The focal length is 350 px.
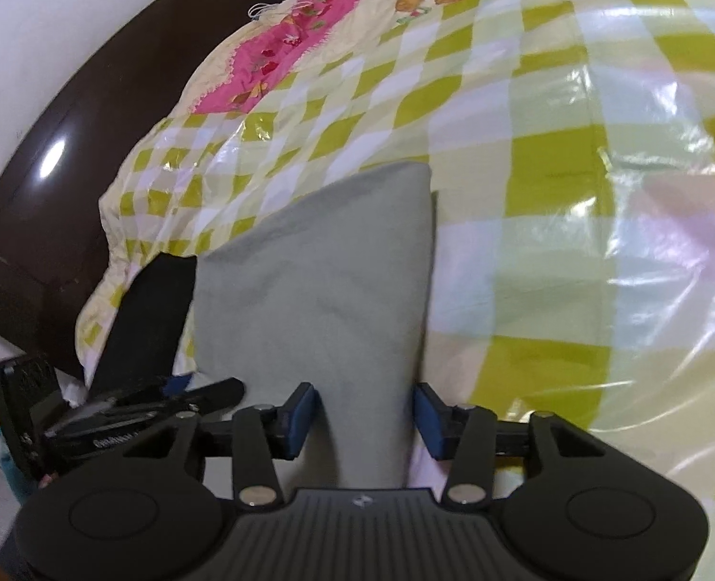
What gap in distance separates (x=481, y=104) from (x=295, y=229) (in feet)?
0.499

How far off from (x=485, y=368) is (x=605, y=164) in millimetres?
115

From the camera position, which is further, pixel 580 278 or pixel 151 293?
pixel 151 293

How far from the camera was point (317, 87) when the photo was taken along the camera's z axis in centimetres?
47.9

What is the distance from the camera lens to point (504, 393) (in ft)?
0.416

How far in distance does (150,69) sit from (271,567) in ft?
4.229

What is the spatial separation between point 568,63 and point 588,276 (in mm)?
167

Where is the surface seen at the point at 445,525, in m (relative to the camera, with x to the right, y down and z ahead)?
(0.014, 0.038, 0.047)

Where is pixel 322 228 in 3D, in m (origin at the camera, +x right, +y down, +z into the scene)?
(-0.020, -0.035, 0.200)

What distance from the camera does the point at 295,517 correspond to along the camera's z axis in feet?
0.162

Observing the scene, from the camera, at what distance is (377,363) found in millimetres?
150

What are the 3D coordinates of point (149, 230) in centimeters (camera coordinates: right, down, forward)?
(-43.7, -13.1, 64.8)

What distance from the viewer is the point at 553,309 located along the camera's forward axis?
0.130 meters

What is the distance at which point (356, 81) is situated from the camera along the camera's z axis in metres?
0.406

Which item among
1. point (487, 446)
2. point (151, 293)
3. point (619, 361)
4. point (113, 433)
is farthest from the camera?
point (151, 293)

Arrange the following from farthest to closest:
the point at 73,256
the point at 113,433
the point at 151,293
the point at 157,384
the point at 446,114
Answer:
1. the point at 73,256
2. the point at 151,293
3. the point at 157,384
4. the point at 446,114
5. the point at 113,433

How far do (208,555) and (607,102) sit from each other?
238mm

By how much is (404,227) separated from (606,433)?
0.421 ft

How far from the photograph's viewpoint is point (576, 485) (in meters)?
0.050

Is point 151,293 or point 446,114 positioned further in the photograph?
point 151,293

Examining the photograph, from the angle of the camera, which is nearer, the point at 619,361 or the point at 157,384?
the point at 619,361

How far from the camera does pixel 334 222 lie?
0.197 m

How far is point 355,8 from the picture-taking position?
2.293 ft
